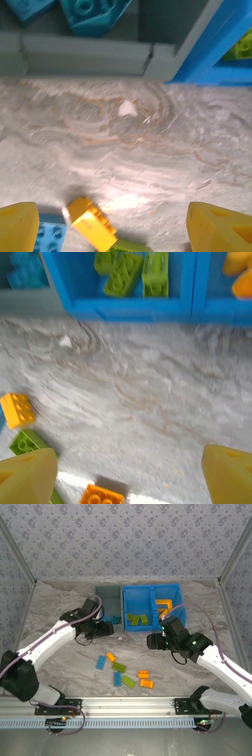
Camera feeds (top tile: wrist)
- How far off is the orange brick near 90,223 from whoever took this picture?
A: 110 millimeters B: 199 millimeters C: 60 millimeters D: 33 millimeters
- B
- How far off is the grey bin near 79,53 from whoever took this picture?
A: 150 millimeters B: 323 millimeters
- A
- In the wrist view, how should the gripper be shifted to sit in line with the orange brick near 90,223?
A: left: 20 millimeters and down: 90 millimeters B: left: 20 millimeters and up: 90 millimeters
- A
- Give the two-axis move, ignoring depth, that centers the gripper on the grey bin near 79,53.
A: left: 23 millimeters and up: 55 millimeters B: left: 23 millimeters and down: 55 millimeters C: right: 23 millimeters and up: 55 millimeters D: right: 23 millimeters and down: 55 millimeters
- A
